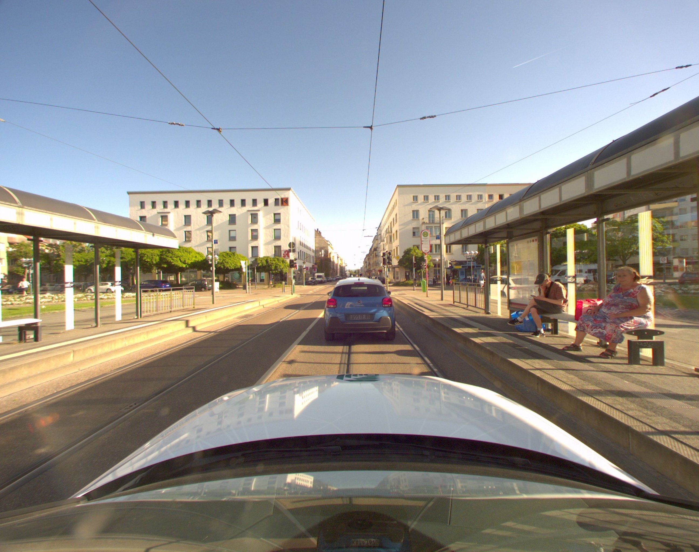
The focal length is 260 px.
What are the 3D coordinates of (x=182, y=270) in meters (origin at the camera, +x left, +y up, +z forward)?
(26.39, 0.55, 40.06)

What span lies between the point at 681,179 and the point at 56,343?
10485mm

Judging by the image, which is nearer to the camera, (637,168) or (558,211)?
(637,168)

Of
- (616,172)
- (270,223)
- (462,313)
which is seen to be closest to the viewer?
(616,172)

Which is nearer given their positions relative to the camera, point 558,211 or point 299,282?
point 558,211

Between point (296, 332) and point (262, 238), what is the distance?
1764 inches

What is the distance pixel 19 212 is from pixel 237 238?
155 ft

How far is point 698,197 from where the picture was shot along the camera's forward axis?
3.19 meters

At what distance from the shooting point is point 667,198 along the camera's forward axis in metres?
3.51

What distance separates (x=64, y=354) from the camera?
442 centimetres

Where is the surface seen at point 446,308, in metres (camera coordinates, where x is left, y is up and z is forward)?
(-3.26, -1.20, 9.26)

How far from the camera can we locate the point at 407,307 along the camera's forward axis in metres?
10.9

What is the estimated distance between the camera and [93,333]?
6.14 m

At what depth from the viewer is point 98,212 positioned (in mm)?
5966

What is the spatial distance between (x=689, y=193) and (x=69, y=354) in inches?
375

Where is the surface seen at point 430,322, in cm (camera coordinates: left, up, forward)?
(-218, -135, 748)

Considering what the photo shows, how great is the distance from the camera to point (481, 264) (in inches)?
1477

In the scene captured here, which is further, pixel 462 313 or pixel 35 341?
pixel 462 313

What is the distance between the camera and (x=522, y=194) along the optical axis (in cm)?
448

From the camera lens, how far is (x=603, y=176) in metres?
2.99

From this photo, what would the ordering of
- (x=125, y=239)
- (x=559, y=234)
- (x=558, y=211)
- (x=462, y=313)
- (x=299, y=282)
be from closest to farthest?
(x=558, y=211) → (x=125, y=239) → (x=462, y=313) → (x=559, y=234) → (x=299, y=282)

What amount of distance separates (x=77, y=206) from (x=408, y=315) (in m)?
9.35

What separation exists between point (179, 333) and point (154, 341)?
0.82 metres
